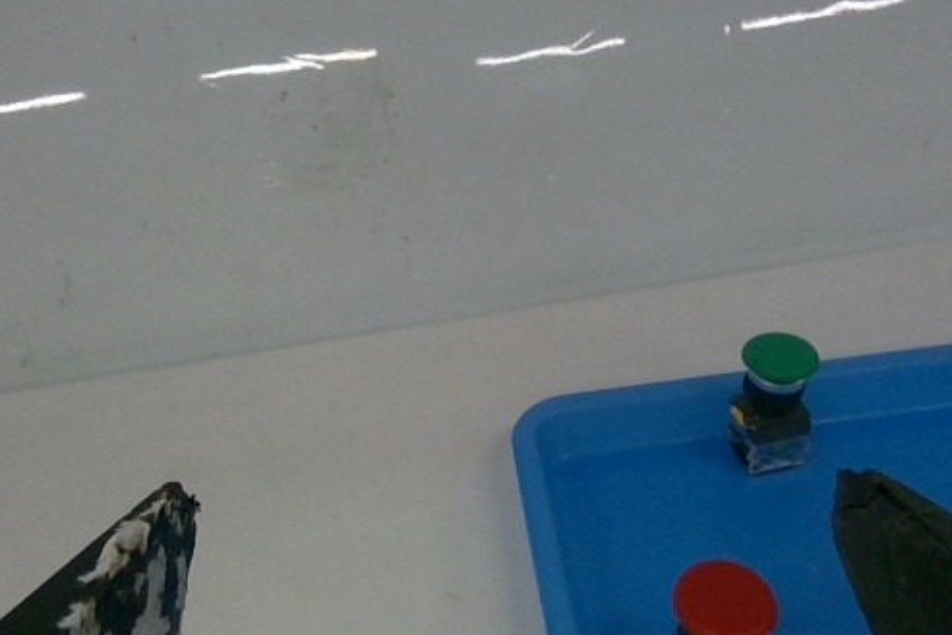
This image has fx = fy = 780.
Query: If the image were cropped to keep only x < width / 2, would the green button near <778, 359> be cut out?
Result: yes
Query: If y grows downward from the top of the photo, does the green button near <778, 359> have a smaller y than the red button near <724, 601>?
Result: yes
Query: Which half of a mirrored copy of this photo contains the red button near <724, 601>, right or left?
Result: left
